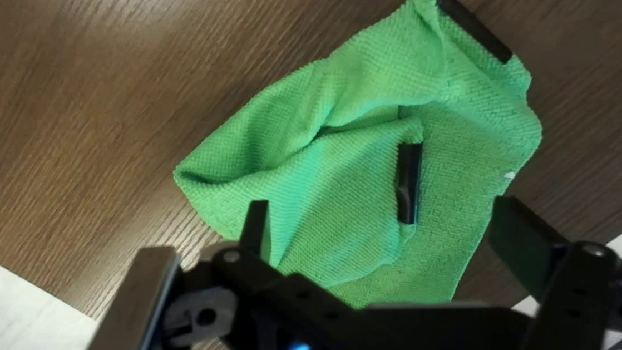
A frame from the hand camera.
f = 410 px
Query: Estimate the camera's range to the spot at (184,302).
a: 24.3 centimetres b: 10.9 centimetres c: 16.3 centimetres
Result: b
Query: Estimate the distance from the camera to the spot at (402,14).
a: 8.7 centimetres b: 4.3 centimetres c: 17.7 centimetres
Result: c
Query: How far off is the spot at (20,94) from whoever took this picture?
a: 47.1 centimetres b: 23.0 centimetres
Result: b
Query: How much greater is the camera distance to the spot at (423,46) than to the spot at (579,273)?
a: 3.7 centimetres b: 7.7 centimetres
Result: b
